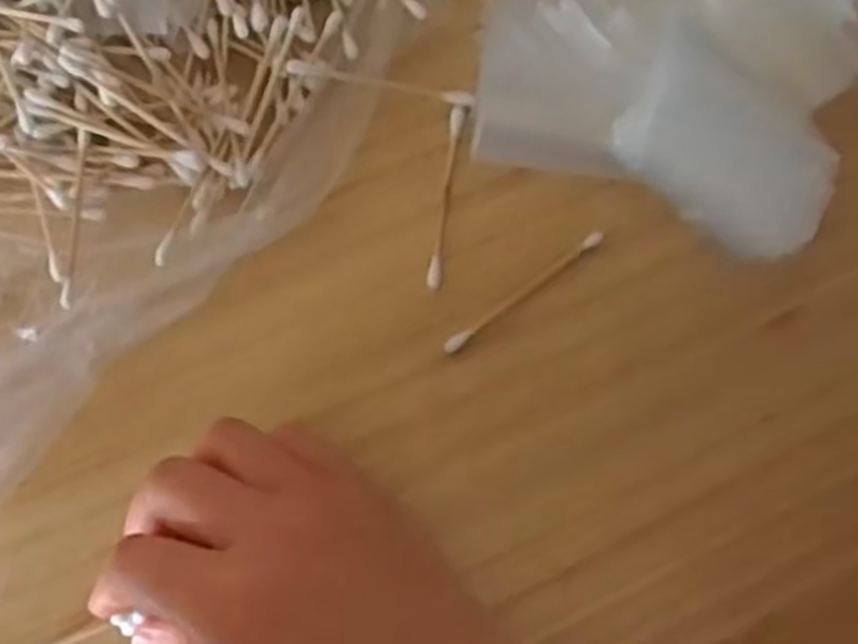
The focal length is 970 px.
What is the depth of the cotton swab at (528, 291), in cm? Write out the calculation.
Edges: (443, 352), (603, 234)
Actual span ≈ 7.2 cm
Apparent span = √((603 − 443)² + (352 − 234)²) = 199 px
Depth = focal length × actual span / apparent span = 970 × 7.2 / 199 = 35.1 cm
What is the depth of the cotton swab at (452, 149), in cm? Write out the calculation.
Edges: (461, 104), (430, 290)
Actual span ≈ 7.0 cm
Apparent span = √((461 − 430)² + (290 − 104)²) = 189 px
Depth = focal length × actual span / apparent span = 970 × 7.0 / 189 = 35.9 cm
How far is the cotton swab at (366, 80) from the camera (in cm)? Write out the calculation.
Edges: (286, 64), (474, 100)
Actual span ≈ 7.3 cm
Apparent span = √((474 − 286)² + (100 − 64)²) = 191 px
Depth = focal length × actual span / apparent span = 970 × 7.3 / 191 = 37.1 cm
